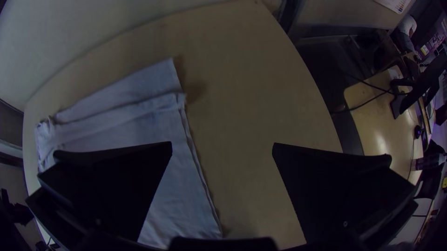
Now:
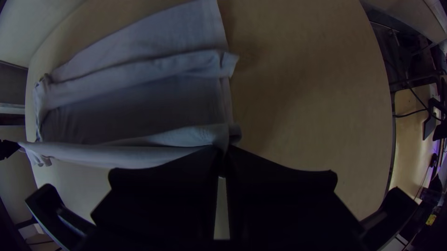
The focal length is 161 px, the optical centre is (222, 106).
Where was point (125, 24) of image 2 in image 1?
[115, 80]
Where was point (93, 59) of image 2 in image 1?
[93, 105]
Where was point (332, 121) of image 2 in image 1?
[262, 123]
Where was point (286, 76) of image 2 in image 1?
[221, 101]
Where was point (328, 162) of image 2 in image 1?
[268, 152]
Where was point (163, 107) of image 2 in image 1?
[147, 132]
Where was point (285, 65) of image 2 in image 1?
[219, 93]
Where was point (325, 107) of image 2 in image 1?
[253, 114]
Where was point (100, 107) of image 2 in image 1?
[102, 138]
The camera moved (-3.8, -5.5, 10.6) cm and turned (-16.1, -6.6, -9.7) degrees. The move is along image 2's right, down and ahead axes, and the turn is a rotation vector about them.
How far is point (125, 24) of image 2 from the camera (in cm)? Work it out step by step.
In image 1: (115, 80)
Lens distortion: too large to triangulate
Estimated depth ~ 20.8 cm
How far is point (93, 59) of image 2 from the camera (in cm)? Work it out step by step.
In image 1: (93, 105)
Lens distortion: too large to triangulate
Estimated depth ~ 20.6 cm
